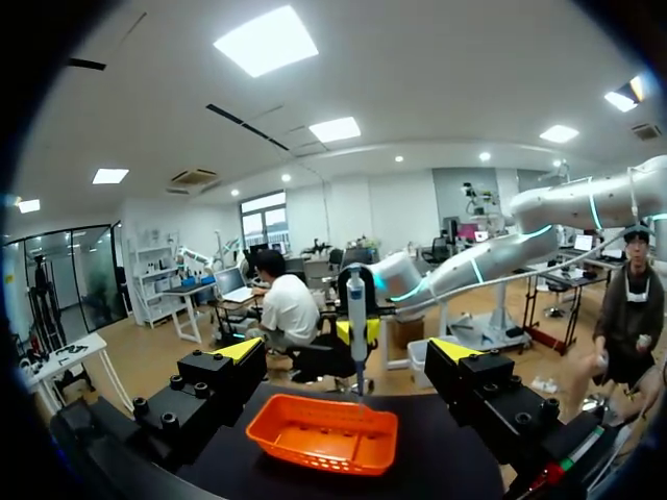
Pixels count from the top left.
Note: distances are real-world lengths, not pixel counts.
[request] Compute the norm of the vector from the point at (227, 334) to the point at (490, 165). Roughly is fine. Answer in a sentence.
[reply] A string stretched from the point at (227, 334) to the point at (490, 165) would measure 601 cm.
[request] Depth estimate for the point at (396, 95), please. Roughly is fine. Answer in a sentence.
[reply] The point at (396, 95) has a depth from the camera of 186 cm.
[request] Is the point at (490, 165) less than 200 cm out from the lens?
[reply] no
